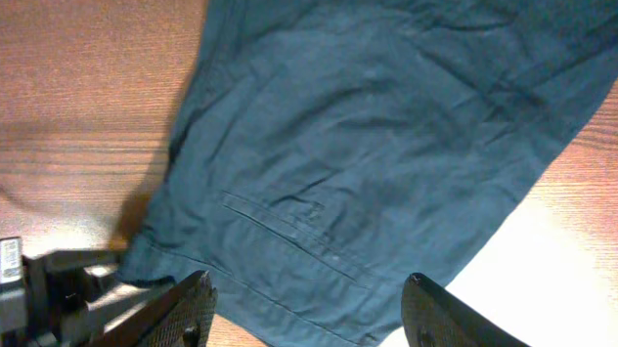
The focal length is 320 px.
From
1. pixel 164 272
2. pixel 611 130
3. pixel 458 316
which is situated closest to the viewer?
pixel 458 316

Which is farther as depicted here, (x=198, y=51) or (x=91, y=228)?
(x=91, y=228)

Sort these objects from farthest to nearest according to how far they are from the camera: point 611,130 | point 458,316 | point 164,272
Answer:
1. point 164,272
2. point 611,130
3. point 458,316

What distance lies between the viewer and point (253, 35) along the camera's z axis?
9.65 inches

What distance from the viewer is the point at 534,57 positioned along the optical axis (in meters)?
0.228

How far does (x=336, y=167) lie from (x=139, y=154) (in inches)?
6.77

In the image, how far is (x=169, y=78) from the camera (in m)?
0.259

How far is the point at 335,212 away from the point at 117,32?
0.232m

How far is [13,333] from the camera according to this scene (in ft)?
0.658

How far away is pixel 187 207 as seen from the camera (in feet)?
0.920

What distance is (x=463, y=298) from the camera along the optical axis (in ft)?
0.893

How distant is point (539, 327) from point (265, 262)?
24.2 cm

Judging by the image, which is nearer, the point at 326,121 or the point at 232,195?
the point at 326,121

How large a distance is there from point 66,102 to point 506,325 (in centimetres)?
42.7

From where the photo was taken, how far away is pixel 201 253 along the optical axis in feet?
0.948

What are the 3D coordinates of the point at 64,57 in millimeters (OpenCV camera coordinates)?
(-207, -98, 264)

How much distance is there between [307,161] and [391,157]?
2.66 inches

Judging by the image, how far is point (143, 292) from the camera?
0.808 feet

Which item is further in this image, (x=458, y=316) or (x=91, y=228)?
(x=91, y=228)

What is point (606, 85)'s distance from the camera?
227 millimetres

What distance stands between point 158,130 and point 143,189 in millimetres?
56

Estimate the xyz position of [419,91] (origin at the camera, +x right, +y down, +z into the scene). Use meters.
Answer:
(0.085, -0.063, 0.241)

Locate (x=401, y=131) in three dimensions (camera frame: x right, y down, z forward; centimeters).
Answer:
(7.2, -3.3, 24.9)
